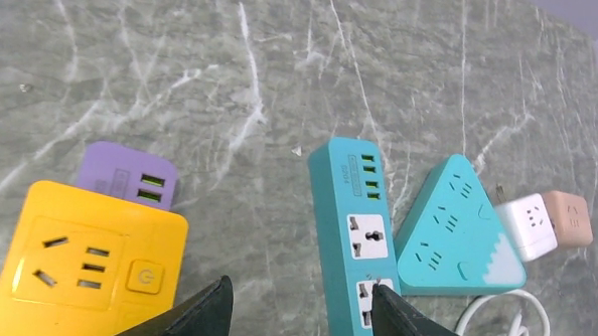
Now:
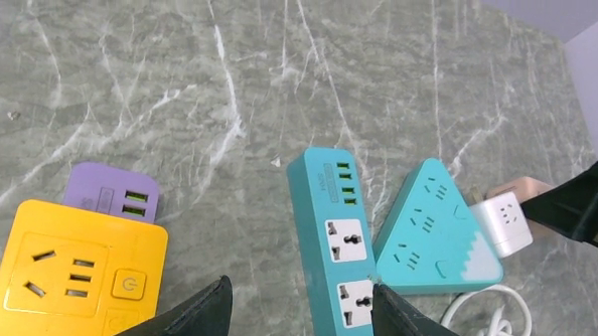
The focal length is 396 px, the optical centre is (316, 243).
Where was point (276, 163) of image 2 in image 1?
[297, 152]
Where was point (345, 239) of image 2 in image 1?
[367, 236]
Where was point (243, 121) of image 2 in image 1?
[264, 105]
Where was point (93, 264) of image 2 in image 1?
[107, 253]
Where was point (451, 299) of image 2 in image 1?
[468, 301]
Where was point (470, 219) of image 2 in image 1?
[494, 220]
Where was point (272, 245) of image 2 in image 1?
[289, 238]
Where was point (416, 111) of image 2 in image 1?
[441, 104]
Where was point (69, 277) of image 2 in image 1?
[82, 266]
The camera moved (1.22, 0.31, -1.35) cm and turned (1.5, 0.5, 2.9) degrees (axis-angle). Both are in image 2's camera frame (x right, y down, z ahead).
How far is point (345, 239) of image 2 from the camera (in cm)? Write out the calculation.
Same point in image 1: (367, 236)
Lens distortion: small
With the camera's turn undone = (367, 236) rotated by (-1.5, -0.5, -2.9) degrees = (363, 244)
Disparity in x = 363 - 345 = 18 px
Pixels from centre = 363 - 316 = 47 px
Depth = (focal length * move right - pixels from centre * move ahead) / disparity = (396 * 1.22 - 47 * (-1.35)) / 18 = (483.12 - (-63.45)) / 18 = 546.57 / 18 = 30.4 cm
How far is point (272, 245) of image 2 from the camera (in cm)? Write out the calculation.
Same point in image 1: (289, 238)
Lens distortion: small
With the camera's turn undone = (289, 238) rotated by (-1.5, -0.5, -2.9) degrees = (286, 250)
Disparity in x = 286 - 272 = 14 px
Pixels from centre = 286 - 316 = -30 px
Depth = (focal length * move right - pixels from centre * move ahead) / disparity = (396 * 1.22 - (-30) * (-1.35)) / 14 = (483.12 - 40.5) / 14 = 442.62 / 14 = 31.6 cm
